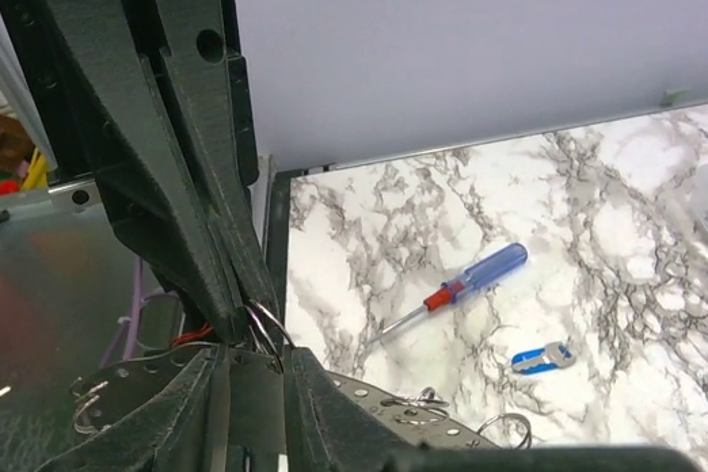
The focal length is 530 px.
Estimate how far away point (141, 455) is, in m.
0.075
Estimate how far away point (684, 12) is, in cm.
62.1
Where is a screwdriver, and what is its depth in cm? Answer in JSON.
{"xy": [488, 270], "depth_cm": 52.8}
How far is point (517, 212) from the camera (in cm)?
59.3
